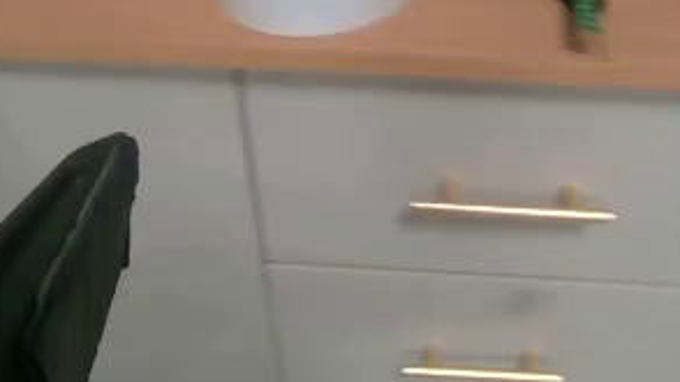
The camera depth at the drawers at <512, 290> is 24.0 inches.
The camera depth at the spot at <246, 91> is 19.1 inches.
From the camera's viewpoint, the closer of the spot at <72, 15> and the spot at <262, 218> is the spot at <72, 15>.
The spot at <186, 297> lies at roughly 25.8 inches from the camera.
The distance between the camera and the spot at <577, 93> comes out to 18.2 inches.
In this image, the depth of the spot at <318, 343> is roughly 27.0 inches.
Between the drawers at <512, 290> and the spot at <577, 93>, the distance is 8.0 inches.
